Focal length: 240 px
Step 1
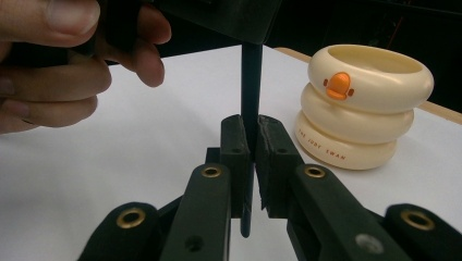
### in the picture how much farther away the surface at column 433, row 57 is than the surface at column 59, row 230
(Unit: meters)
1.136

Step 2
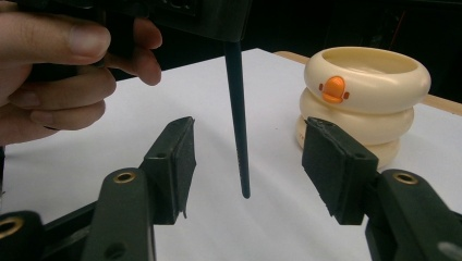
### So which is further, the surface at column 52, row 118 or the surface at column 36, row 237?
surface at column 52, row 118

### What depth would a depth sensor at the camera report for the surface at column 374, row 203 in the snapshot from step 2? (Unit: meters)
0.069

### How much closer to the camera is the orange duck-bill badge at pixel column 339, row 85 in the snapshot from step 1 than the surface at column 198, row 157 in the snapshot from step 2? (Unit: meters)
0.065

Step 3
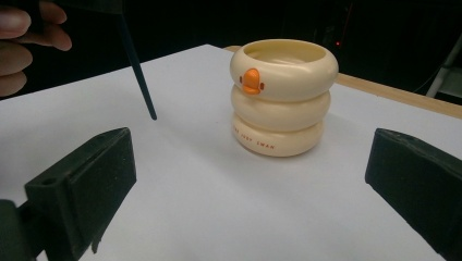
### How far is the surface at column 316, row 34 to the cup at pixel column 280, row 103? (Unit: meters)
1.704

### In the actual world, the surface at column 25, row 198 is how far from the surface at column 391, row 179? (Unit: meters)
0.274

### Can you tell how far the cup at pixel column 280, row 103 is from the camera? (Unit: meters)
0.210

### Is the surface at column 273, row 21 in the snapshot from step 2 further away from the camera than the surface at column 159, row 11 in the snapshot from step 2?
Yes

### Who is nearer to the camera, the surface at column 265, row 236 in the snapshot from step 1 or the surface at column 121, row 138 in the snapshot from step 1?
surface at column 265, row 236 in the snapshot from step 1

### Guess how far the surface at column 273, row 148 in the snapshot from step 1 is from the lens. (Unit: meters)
0.076

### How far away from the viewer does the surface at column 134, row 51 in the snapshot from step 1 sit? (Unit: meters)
0.146

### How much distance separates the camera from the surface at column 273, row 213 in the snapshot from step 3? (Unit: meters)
0.194

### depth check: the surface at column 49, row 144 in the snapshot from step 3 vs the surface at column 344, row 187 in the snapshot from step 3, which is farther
surface at column 49, row 144 in the snapshot from step 3

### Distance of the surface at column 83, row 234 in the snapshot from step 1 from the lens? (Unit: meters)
0.165

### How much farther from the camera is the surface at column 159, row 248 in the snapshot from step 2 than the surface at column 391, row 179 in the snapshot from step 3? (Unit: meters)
0.092

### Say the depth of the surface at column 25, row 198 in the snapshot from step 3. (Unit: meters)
0.209

